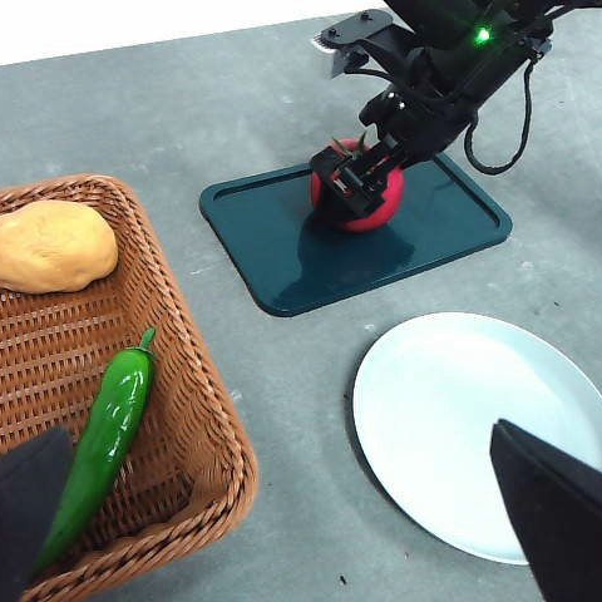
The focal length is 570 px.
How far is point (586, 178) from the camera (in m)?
0.624
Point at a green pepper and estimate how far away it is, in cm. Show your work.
Position in the image: (118, 406)
Opposite edges: (63, 552), (148, 329)
Size in pixels = √((148 - 63)² + (552 - 329)²) = 239 px
Physical size ≈ 14.2 cm
Distance = focal length · physical size / size in pixels = 570 · 14.2 / 239 = 33.9 cm
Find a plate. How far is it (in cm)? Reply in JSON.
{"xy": [442, 375], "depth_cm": 43.0}
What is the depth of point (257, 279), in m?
0.475
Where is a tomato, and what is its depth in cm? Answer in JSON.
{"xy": [391, 195], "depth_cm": 49.1}
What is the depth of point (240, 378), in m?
0.417
